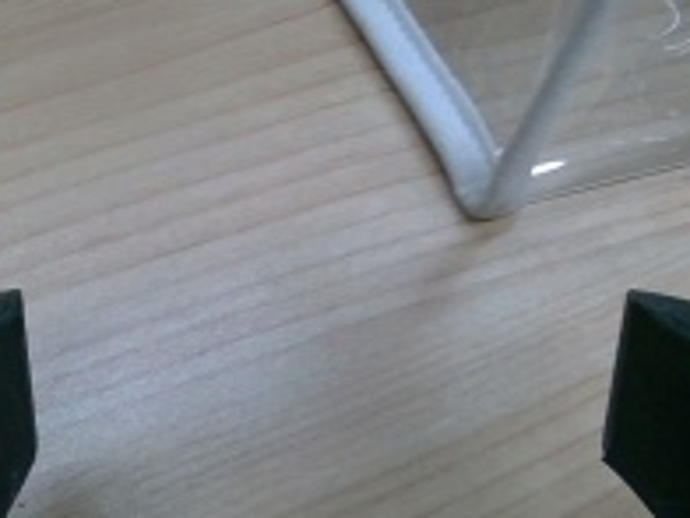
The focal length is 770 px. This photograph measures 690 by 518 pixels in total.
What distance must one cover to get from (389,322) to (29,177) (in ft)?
0.31

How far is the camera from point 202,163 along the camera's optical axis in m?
0.20

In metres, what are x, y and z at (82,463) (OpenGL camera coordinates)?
(-0.052, -0.041, -0.145)

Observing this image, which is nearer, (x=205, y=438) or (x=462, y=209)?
(x=205, y=438)

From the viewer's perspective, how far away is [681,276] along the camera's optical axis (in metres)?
0.25

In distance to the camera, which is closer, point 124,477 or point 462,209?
point 124,477

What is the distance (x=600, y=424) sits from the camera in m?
0.19

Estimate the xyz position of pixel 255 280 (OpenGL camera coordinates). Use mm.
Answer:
(-22, -5, -183)

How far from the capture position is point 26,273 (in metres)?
0.17

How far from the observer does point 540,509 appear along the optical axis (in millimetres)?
167

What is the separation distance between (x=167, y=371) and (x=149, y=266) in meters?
0.03

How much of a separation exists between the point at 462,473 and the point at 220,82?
0.12 metres

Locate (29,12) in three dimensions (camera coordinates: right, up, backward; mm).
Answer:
(-89, 70, -209)

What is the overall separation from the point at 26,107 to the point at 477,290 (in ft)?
0.42

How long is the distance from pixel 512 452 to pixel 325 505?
1.84 inches

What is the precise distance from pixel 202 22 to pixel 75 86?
48 millimetres

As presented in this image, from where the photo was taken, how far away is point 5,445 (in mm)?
87

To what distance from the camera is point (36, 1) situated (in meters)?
0.21

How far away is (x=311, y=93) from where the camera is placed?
0.23 meters

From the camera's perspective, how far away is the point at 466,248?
21.8 cm
